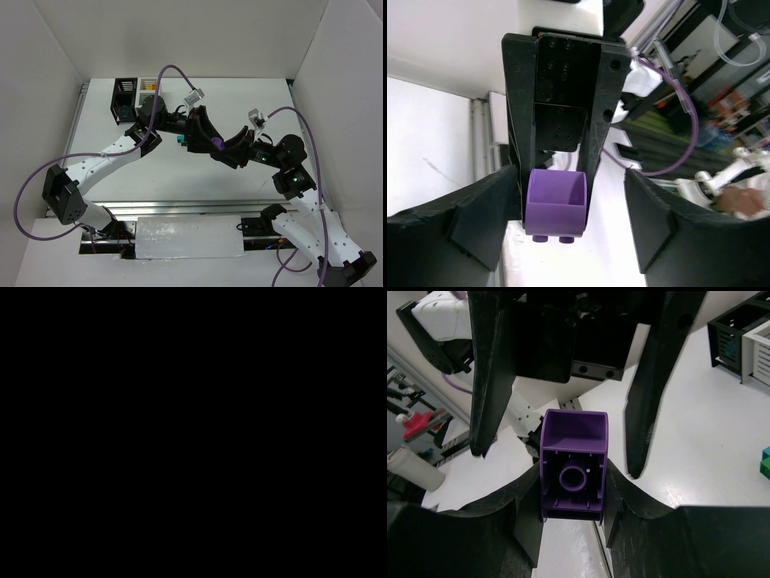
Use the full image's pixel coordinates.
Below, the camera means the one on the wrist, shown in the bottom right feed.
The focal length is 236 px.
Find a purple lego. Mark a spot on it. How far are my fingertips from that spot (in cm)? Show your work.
Where the fingertips would meet: pixel (574, 462), depth ≈ 14.9 cm
Purple lego: pixel (572, 437), depth ≈ 12.4 cm
Forward = object depth - fingertip depth = 12.4 - 14.9 = -2.5 cm
Right of the fingertips ≈ 0.0 cm
Down from the fingertips ≈ -1.7 cm
Straight-line distance = √(forward² + right² + down²) = √((-2.5)² + 0.0² + (-1.7)²) = 3.0 cm
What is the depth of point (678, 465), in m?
0.489
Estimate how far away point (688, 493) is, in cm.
44.2
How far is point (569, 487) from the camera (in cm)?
12.0
